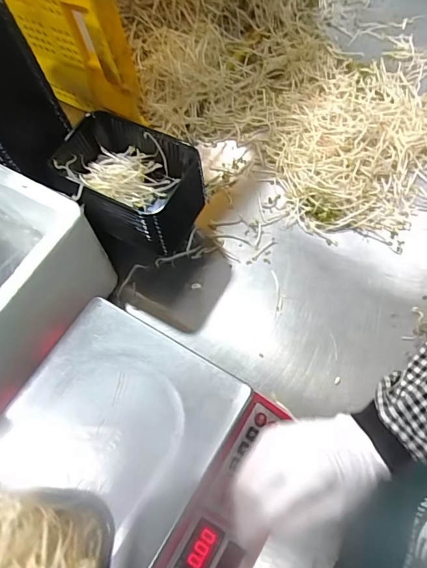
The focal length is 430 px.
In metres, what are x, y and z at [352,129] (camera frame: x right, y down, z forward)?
(0.234, -0.262, 0.725)

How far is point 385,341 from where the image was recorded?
58.9 cm

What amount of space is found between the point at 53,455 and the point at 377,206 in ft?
1.853

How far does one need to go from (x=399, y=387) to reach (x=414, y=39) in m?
0.784

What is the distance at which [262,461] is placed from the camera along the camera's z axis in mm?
385

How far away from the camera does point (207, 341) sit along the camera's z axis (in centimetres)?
59.6

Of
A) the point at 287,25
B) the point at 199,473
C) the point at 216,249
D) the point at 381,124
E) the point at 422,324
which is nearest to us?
the point at 199,473

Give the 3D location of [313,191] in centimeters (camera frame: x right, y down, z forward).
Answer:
(15.8, -14.7, 68.0)

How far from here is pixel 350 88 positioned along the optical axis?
2.561 feet

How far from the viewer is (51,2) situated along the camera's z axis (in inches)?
24.48

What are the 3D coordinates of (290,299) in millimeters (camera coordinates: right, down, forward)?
(112, 22, 626)

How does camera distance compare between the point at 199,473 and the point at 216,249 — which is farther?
the point at 216,249

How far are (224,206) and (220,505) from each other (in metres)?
0.437

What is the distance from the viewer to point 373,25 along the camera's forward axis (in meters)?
0.895

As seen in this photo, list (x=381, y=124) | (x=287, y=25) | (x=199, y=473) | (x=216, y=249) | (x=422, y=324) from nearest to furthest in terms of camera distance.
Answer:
(x=199, y=473) → (x=422, y=324) → (x=216, y=249) → (x=381, y=124) → (x=287, y=25)

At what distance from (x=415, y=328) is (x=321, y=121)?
15.13 inches

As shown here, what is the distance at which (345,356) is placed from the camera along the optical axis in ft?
1.922

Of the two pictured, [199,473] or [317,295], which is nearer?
[199,473]

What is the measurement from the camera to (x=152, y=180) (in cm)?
61.3

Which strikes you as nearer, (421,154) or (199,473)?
(199,473)

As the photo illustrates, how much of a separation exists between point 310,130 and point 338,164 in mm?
86

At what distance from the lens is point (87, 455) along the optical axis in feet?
1.463

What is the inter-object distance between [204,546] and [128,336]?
0.764 feet
